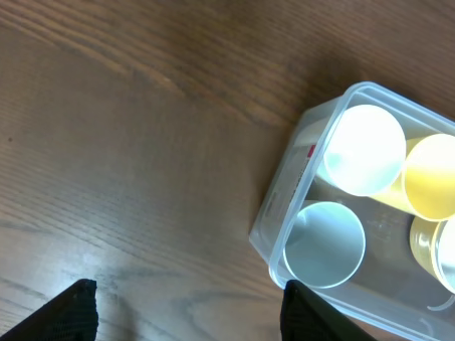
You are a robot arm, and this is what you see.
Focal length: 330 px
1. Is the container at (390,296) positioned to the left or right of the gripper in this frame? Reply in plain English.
From the hand's current position, the container at (390,296) is to the right.
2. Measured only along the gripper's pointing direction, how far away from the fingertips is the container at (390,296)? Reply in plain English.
Looking down the gripper's axis, the fingertips are behind the container at (390,296) by 22.4 cm.
